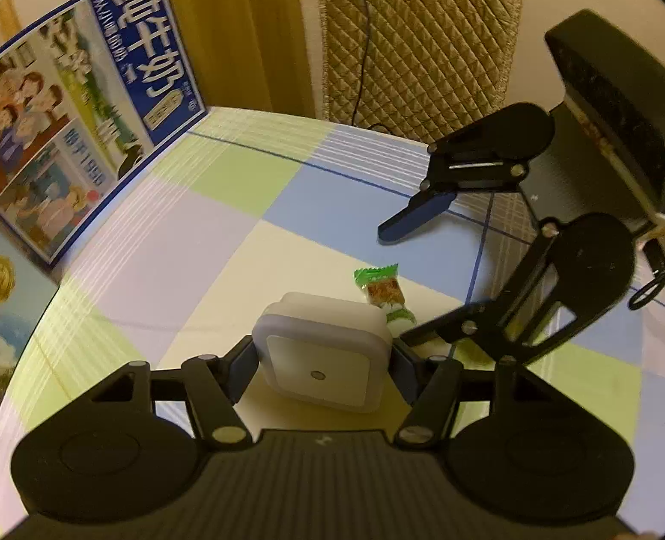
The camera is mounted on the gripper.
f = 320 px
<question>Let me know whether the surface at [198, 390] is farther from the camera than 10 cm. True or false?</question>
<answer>False.</answer>
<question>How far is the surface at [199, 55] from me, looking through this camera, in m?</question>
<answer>Approximately 0.412 m.</answer>
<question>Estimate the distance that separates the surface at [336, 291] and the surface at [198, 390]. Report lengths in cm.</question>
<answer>14.7 cm or so.</answer>
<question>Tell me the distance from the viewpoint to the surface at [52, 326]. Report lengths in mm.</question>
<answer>Roughly 213 mm.</answer>
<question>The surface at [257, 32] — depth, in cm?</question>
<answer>Around 51.5 cm.</answer>
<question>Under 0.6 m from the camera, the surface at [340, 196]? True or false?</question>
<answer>True.</answer>
